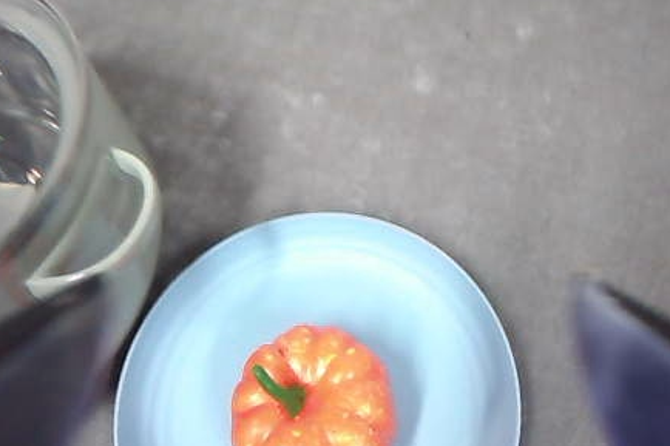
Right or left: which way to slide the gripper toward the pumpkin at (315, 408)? Left.
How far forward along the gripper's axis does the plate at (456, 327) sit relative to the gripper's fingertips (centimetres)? Something like 20.2 cm.
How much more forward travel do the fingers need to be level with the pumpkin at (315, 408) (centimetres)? 13.2 cm ahead.
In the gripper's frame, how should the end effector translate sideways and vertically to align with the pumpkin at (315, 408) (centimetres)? It's 1.2 cm to the left and 14.3 cm down.
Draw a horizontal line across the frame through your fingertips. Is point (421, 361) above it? No.
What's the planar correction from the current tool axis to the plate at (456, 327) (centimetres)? To line the gripper up with the plate at (456, 327) in its own frame, it should move 6.2 cm to the right and 15.0 cm down.
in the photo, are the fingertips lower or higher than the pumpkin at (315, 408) In the photo, the fingertips appear higher than the pumpkin at (315, 408).
